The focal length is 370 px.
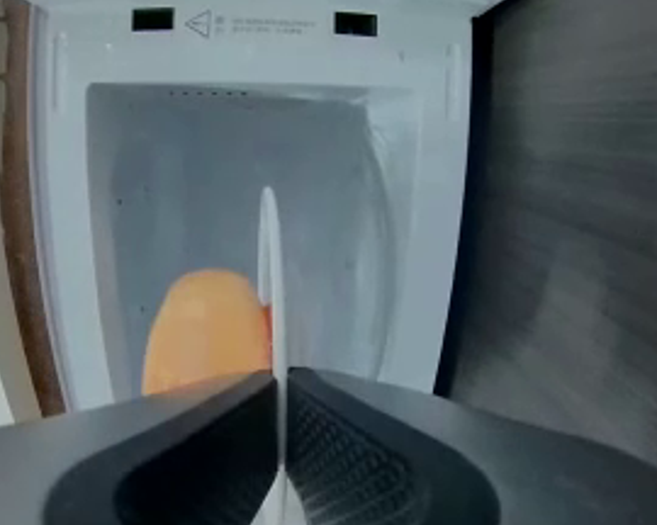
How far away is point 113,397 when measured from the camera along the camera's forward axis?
0.680 feet

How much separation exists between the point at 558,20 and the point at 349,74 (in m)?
0.101

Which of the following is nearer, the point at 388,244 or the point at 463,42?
the point at 463,42

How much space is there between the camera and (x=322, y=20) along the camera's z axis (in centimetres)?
15.2

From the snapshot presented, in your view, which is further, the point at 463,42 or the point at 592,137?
the point at 463,42

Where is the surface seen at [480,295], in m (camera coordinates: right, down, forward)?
(0.090, 0.021, 0.216)

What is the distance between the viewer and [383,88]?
17.6 centimetres

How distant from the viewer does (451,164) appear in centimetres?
18.9

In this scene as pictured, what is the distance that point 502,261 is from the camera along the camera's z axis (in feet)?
0.639

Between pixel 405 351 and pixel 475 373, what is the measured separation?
4.5 cm

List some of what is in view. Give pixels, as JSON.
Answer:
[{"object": "thin plate", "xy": [268, 258]}]

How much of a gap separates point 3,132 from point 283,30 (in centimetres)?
73.7

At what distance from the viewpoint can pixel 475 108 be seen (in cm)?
20.6

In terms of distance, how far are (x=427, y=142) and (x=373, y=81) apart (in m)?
0.043

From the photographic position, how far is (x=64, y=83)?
0.467 feet

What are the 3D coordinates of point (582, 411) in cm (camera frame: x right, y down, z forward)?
(10.6, 6.5, 13.9)

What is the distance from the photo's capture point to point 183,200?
0.324 metres
